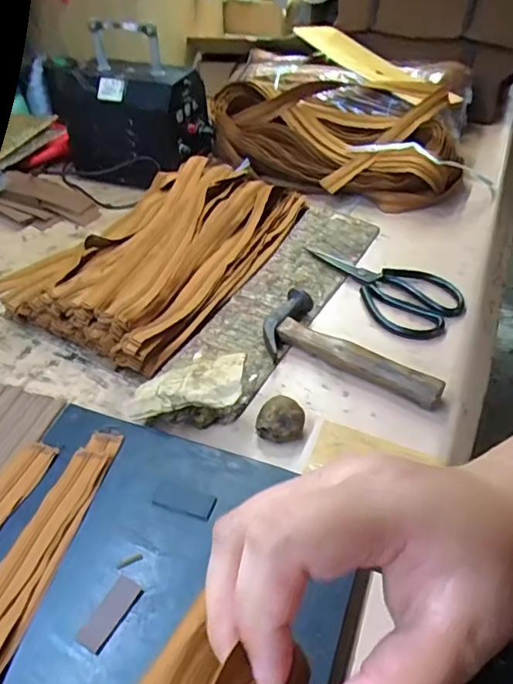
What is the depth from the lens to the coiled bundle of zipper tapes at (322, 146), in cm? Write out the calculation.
Edge pixels: (215, 140), (458, 152)
True span across the line of sight ≈ 37.9 cm
Span in pixels = √((458 − 215)² + (152 − 140)²) = 243 px
Focal length ≈ 520 px
Distance from the camera = focal length × true span / span in pixels = 520 × 37.9 / 243 = 81.1 cm
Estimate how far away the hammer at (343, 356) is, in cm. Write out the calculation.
Edge pixels: (276, 308), (432, 410)
True span across the line of sight ≈ 19.9 cm
Span in pixels = √((432 − 276)² + (410 − 308)²) = 186 px
Distance from the camera = focal length × true span / span in pixels = 520 × 19.9 / 186 = 55.6 cm
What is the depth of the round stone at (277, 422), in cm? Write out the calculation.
Edge pixels: (256, 419), (305, 419)
True span across the line of sight ≈ 4.6 cm
Span in pixels = 305 − 256 = 49 px
Distance from the camera = focal length × true span / span in pixels = 520 × 4.6 / 49 = 48.8 cm
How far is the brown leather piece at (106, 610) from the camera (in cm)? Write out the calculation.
Edge pixels: (133, 581), (84, 647)
True span across the line of sight ≈ 5.9 cm
Span in pixels = √((133 − 84)² + (647 − 581)²) = 82 px
Distance from the camera = focal length × true span / span in pixels = 520 × 5.9 / 82 = 37.4 cm
